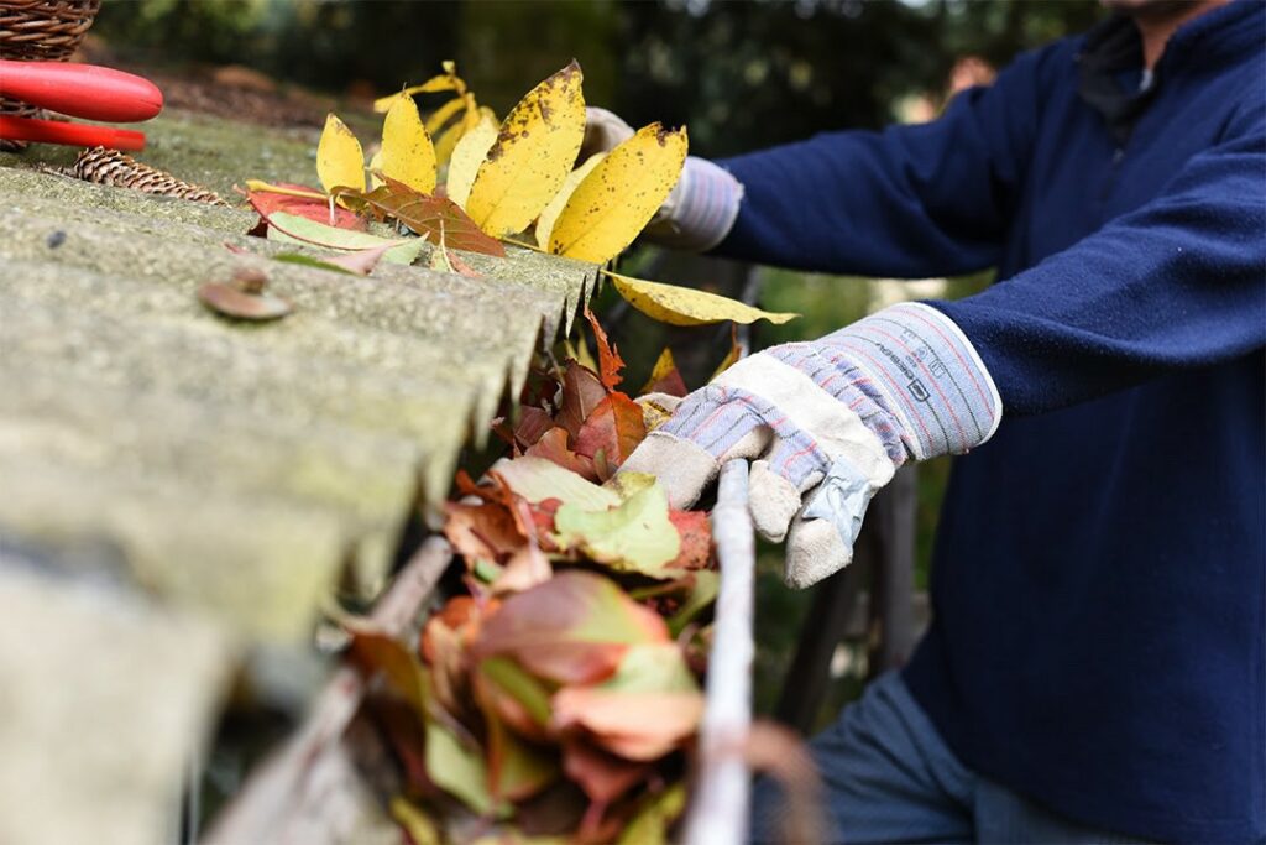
**Question:** Please report the distance between the lens and the pine cone at (135, 176). A rough figure will do.
**Answer:** about 1.4 meters

**Question:** i need the depth for the yellow leaf at (686, 303)
A rough figure will do.
**Answer:** about 1.3 meters

**Question:** Depth ordering question: the striped fabric glove at (830, 428) in front of the spot at pixel (1230, 657) relative to the camera? Yes or no?
**Answer:** yes

**Question:** Camera-to-red leaf at (569, 629) range? A rough figure will do.
**Answer:** about 0.9 meters

**Question:** What's the spatial distance between the pine cone at (135, 176) and the striped fabric glove at (830, 428)? A rough figure will do.
**Answer:** about 0.5 meters

**Question:** Is the spot at pixel (1005, 705) or is the spot at pixel (811, 407) the farther one from the camera?
**Answer:** the spot at pixel (1005, 705)

